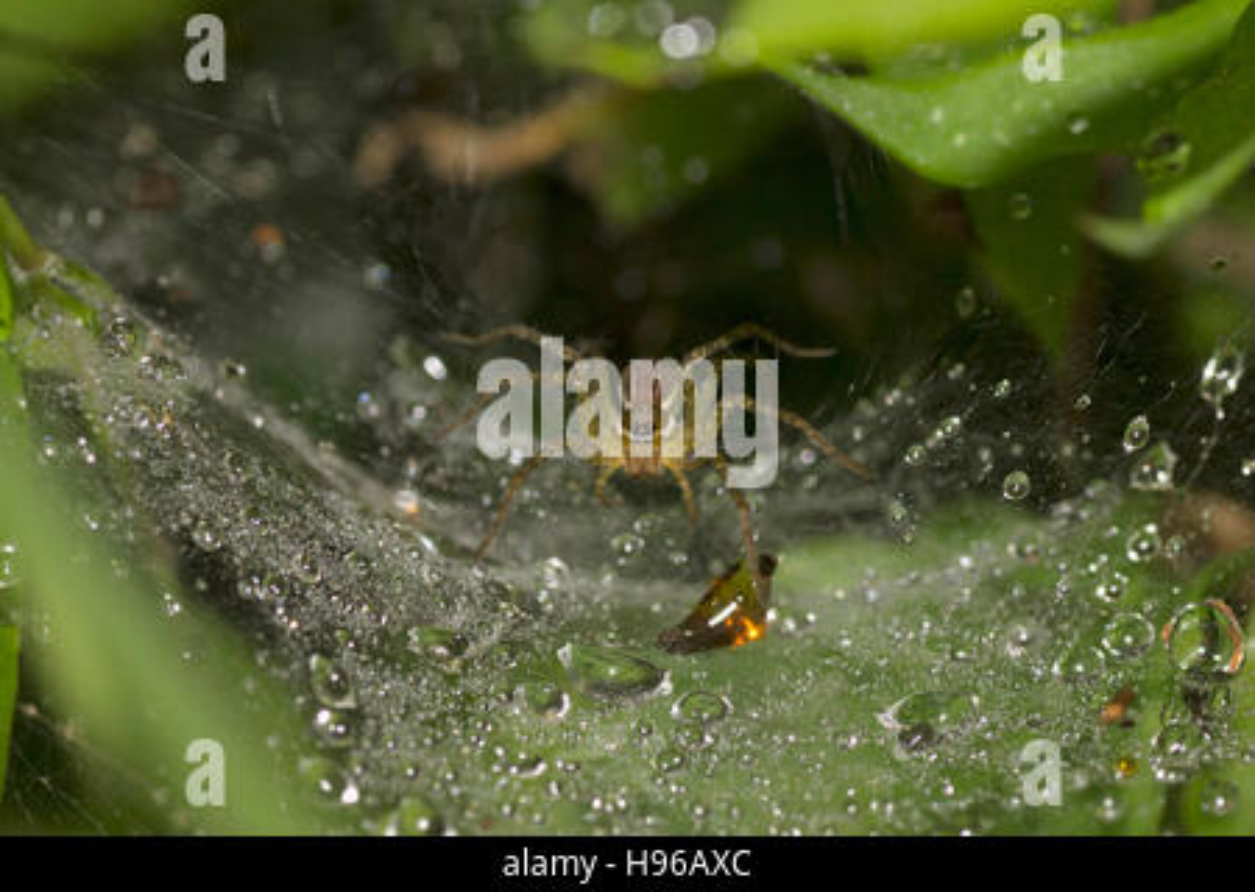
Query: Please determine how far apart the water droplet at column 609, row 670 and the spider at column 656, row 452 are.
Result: 2.0 cm
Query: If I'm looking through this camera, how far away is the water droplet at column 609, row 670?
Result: 8.6 cm
